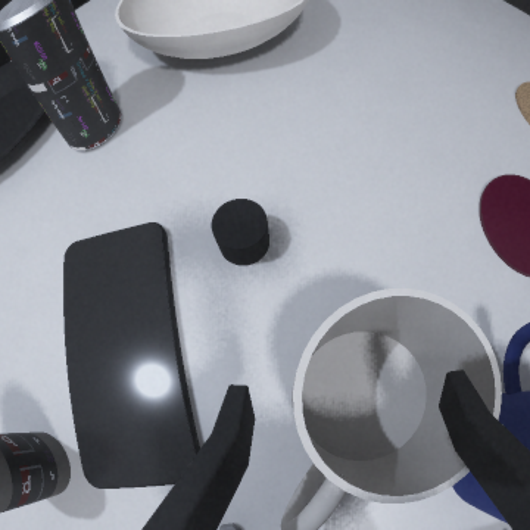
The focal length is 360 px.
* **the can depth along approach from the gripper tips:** 11 centimeters
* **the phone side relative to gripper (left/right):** Left
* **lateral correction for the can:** Left
